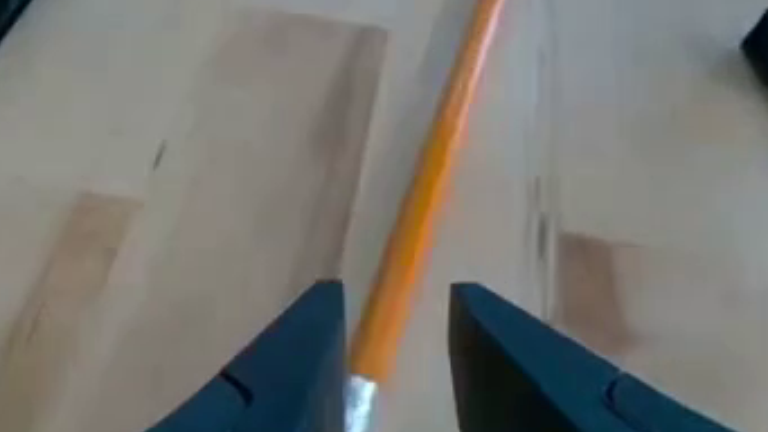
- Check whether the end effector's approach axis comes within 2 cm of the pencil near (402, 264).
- yep
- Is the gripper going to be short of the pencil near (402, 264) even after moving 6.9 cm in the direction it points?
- nope
